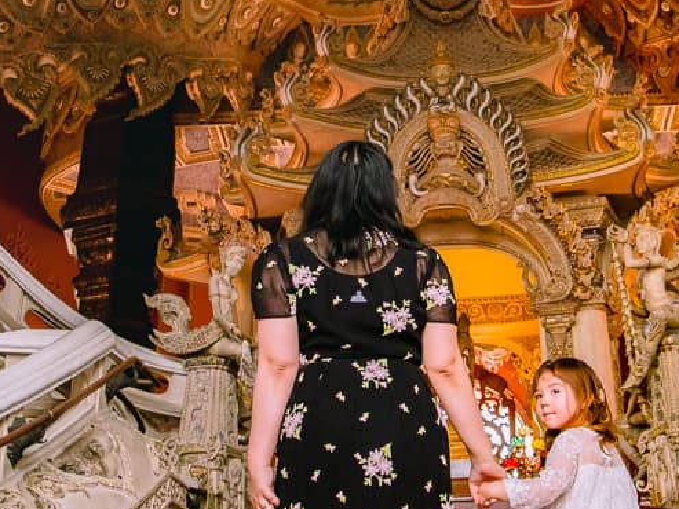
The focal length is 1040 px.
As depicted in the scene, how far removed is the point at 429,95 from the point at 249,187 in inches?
51.0

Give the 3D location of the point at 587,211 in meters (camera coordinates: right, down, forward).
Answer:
(1.68, -0.29, 6.86)

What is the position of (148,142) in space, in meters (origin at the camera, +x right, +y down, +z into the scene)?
(-1.99, -1.20, 11.09)

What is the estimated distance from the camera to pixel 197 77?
10331 millimetres

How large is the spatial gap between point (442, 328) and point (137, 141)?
29.4ft

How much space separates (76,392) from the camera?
12.4 ft

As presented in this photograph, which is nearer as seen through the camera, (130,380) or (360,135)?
(130,380)

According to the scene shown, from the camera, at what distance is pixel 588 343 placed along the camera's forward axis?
644 cm

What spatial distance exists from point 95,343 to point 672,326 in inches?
106

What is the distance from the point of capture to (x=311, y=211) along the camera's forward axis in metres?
2.59

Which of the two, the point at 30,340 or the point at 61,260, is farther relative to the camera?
the point at 61,260

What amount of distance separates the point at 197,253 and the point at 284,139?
1.21 meters

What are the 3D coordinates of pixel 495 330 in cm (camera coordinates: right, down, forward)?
(127, 61, 837)

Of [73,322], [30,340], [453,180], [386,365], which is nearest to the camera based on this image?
[386,365]

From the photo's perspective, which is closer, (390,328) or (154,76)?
(390,328)

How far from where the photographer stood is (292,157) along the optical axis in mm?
7407

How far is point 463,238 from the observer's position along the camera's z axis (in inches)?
259

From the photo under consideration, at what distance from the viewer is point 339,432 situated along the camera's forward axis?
2.40 m

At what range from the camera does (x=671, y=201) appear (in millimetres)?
5773

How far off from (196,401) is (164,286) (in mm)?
8346

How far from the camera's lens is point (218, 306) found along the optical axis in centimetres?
493

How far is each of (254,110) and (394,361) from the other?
338 inches

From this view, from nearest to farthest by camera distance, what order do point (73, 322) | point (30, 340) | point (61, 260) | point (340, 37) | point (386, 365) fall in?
point (386, 365) < point (30, 340) < point (73, 322) < point (340, 37) < point (61, 260)
